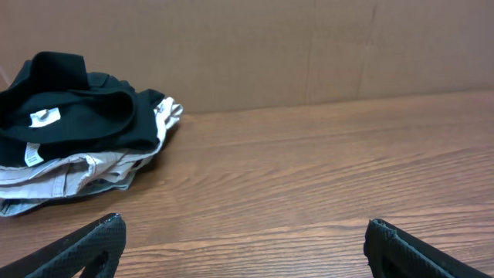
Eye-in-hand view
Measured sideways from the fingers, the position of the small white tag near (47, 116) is 0.24 m to the left.
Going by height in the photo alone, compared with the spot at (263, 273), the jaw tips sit higher.
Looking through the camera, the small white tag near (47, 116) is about 0.29 m away.
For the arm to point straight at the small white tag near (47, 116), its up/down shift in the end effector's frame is 0.03 m down.
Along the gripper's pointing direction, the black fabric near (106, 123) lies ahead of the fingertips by 0.22 m.
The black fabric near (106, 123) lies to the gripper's left.
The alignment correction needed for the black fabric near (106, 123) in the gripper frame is 0.18 m to the left and 0.05 m down.
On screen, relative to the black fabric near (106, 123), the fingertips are lower.
